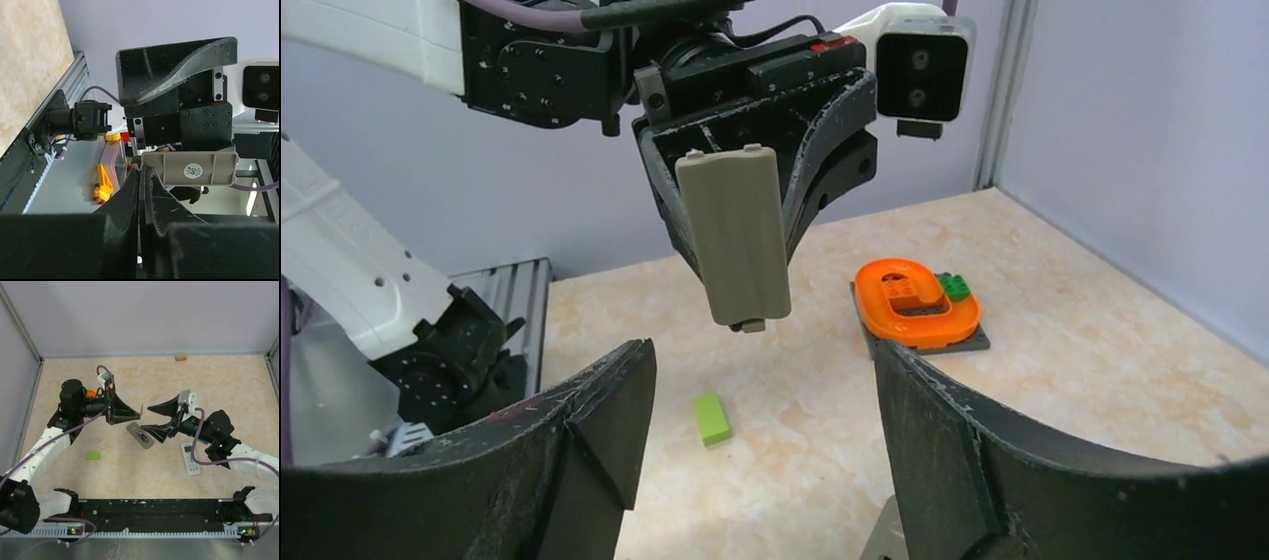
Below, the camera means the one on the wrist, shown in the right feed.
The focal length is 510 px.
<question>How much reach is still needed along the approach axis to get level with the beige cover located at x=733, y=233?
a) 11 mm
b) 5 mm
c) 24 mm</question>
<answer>c)</answer>
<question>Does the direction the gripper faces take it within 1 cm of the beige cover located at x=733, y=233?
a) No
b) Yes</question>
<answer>a)</answer>
